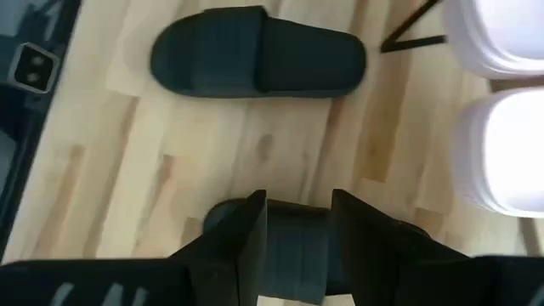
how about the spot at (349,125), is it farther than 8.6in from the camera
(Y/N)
Y
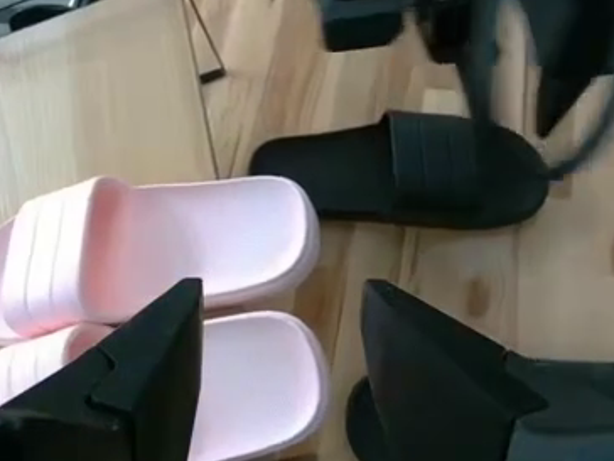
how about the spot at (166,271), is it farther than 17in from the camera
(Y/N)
N
